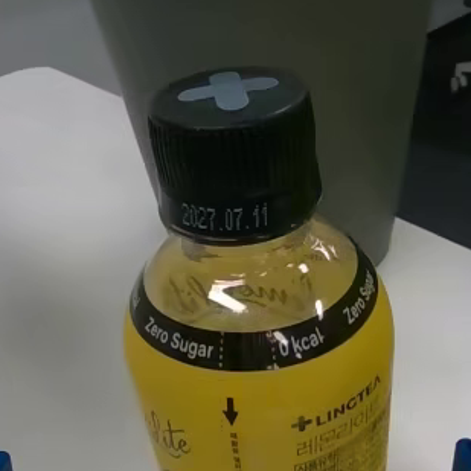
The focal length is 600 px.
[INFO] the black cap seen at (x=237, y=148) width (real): 2.9cm.
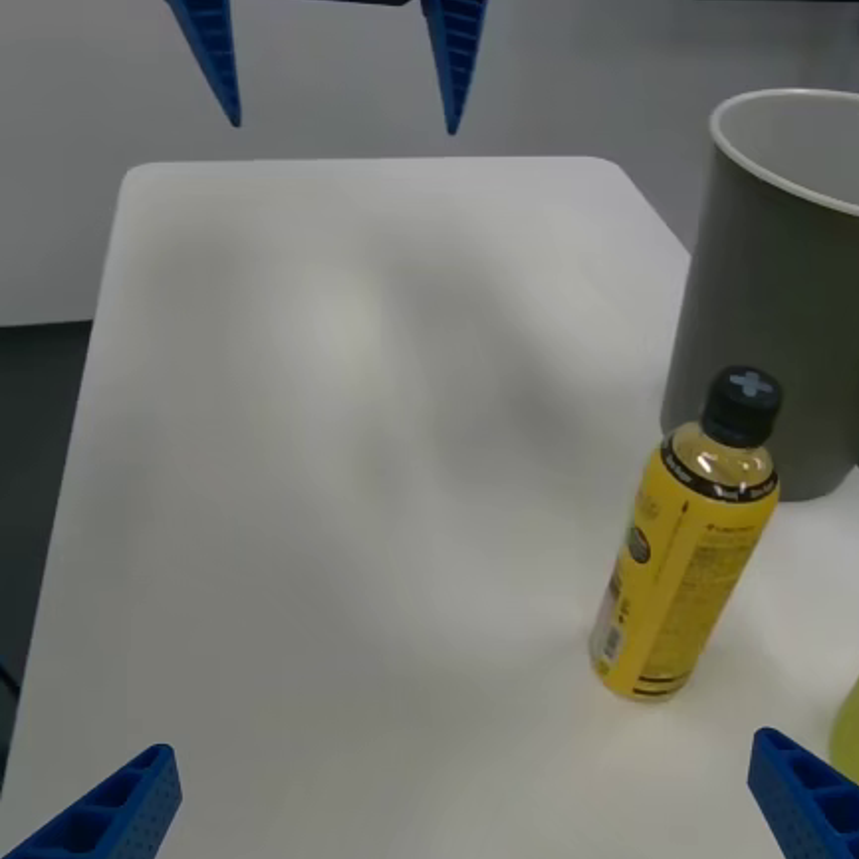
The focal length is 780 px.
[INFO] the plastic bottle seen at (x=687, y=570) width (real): 5.7cm.
